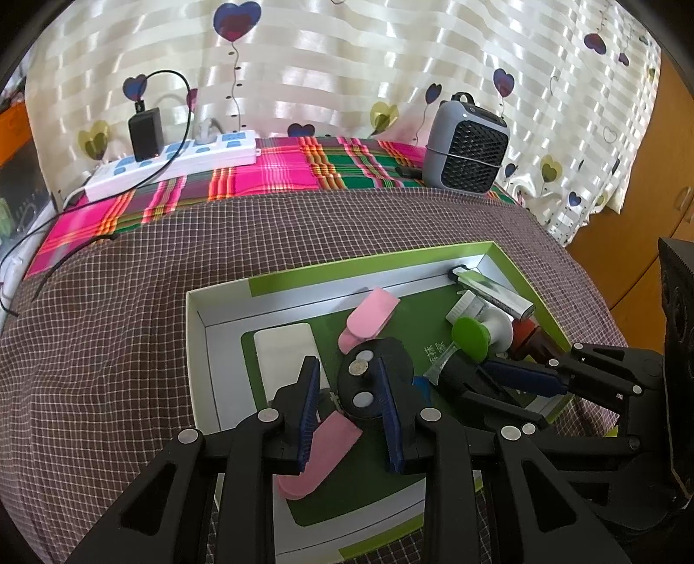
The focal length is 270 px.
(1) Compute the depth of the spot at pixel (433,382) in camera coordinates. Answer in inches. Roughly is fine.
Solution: 6 inches
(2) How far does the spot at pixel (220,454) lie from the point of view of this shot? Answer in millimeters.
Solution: 62 millimeters
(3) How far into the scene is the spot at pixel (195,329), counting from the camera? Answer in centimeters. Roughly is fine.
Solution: 13 centimeters
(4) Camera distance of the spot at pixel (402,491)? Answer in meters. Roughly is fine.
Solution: 0.11 meters
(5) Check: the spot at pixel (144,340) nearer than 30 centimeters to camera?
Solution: yes
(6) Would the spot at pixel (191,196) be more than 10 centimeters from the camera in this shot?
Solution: yes
